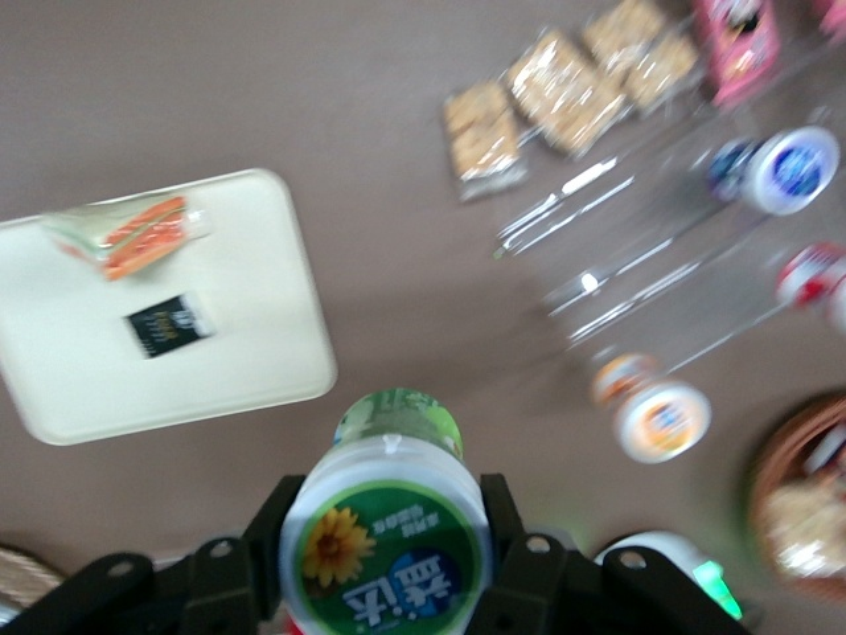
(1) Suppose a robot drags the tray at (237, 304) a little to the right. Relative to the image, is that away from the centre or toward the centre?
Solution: toward the centre
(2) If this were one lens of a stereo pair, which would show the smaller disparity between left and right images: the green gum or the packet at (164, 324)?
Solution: the packet
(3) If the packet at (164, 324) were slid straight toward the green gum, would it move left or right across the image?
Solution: right
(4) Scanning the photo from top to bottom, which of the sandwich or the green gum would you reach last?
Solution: the green gum
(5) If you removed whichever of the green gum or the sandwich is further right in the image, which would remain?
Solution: the sandwich
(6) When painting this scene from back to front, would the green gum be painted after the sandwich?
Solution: yes
